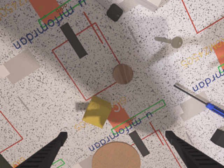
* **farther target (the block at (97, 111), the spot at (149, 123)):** the spot at (149, 123)
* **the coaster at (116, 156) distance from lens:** 11.1 inches
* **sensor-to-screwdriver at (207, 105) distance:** 10.4 inches
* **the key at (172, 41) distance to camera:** 9.7 inches
